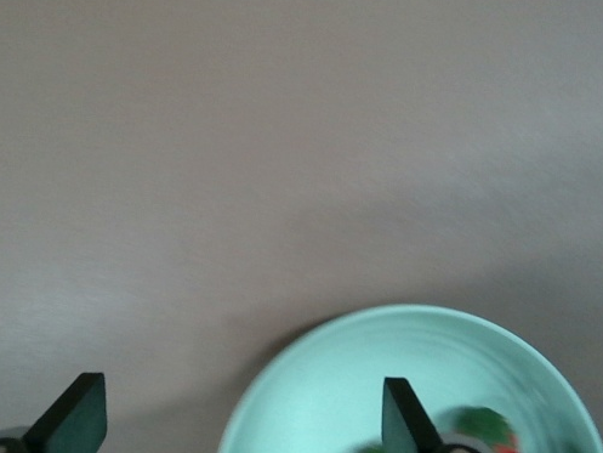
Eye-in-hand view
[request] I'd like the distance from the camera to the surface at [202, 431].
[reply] 0.256 m
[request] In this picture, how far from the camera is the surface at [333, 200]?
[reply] 0.270 m
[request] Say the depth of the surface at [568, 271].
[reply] 0.275 m
